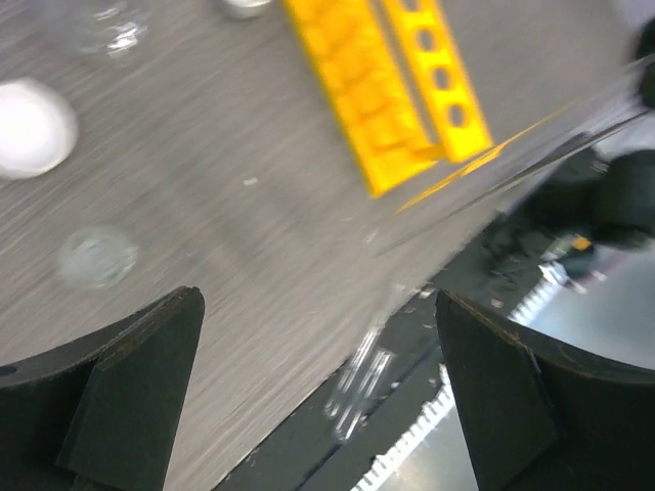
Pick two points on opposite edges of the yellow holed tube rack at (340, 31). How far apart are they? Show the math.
Physical size ≈ 11.8 cm
Edge pixels: (329, 100), (455, 44)
Size in the image = sqrt((455 - 329)^2 + (100 - 44)^2) = 138 px
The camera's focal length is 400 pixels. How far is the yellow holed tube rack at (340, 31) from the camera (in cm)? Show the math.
Depth = focal length * physical size / size in the image = 400 * 11.8 / 138 = 34.2 cm
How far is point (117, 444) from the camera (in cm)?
8.7
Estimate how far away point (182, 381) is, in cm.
12.7
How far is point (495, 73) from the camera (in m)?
0.446
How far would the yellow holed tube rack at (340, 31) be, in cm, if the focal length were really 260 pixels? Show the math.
Depth = focal length * physical size / size in the image = 260 * 11.8 / 138 = 22.2 cm
